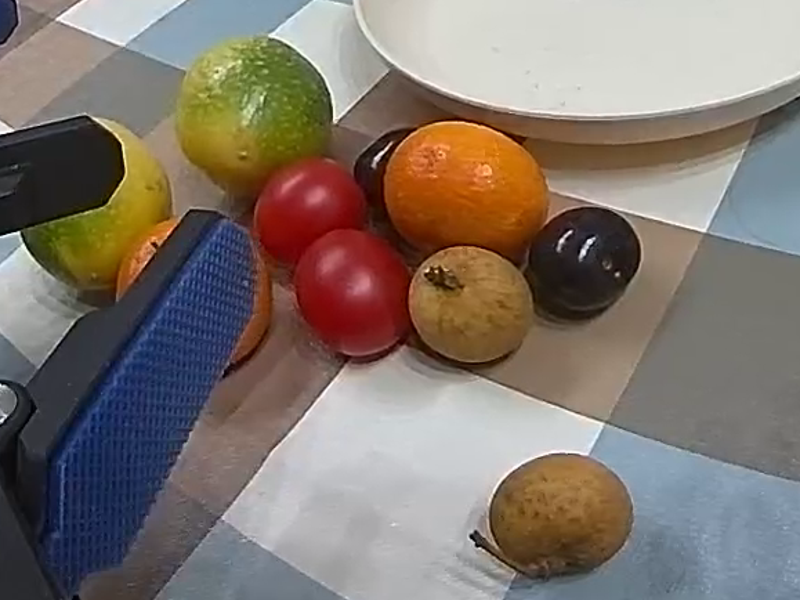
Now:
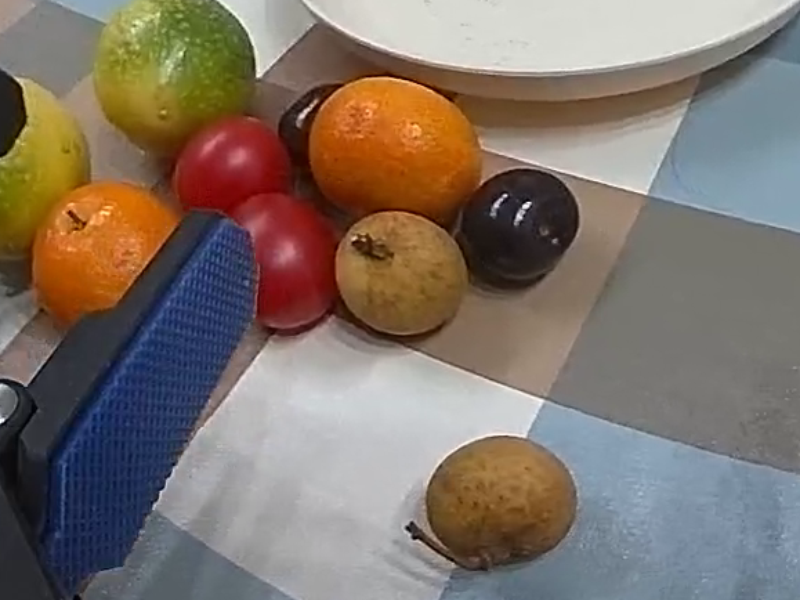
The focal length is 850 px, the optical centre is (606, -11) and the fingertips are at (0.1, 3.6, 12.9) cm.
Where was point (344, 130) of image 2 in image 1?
[418, 171]
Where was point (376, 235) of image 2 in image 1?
[447, 268]
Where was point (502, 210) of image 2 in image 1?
[567, 246]
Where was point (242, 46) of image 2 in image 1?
[319, 92]
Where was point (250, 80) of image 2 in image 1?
[327, 125]
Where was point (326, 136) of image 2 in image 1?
[400, 176]
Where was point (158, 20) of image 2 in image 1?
[239, 66]
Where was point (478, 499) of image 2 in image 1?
[539, 510]
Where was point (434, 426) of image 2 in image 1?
[499, 446]
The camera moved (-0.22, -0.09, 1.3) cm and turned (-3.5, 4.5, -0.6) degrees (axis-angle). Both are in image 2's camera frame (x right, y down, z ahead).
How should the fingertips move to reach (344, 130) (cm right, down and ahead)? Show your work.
In image 1: (418, 171)
Lens distortion: small
With the camera's turn undone = (418, 171) rotated by (3.5, -4.5, 0.6) degrees = (347, 118)
Parallax in y = 118 - 130 = -12 px
Pixels from centre = 118 - (-11) = 129 px
Depth = (focal length × move down - pixels from centre × move ahead) / parallax = (850 × (-0.09) - 129 × 1.3) / (-12) = (-76.5 - 167.7) / (-12) = -244.2 / (-12) = 20.3 cm
Right of the camera ≈ -6.5 cm
Down from the camera ≈ 3.5 cm
Offset = (right, down, depth) - fingertips = (-6.5, 3.5, 20.3) - (0.1, 3.6, 12.9) = (-6.6, -0.1, 7.4) cm
Is that point where the fingertips would close? no
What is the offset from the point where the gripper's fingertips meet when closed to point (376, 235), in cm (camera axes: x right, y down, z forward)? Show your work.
In image 1: (447, 268)
Lens distortion: large, but it has little effect on this depth
With the camera's turn undone = (447, 268) rotated by (3.5, -4.5, 0.6) degrees = (378, 214)
Parallax in y = 214 - 235 = -21 px
Pixels from centre = 214 - (-11) = 225 px
Depth = (focal length × move down - pixels from centre × move ahead) / parallax = (850 × (-0.09) - 225 × 1.3) / (-21) = (-76.5 - 292.5) / (-21) = -369 / (-21) = 17.6 cm
Right of the camera ≈ -5.0 cm
Down from the camera ≈ 5.4 cm
Offset = (right, down, depth) - fingertips = (-5.0, 5.4, 17.6) - (0.1, 3.6, 12.9) = (-5.1, 1.8, 4.7) cm
Is that point where the fingertips would close? no
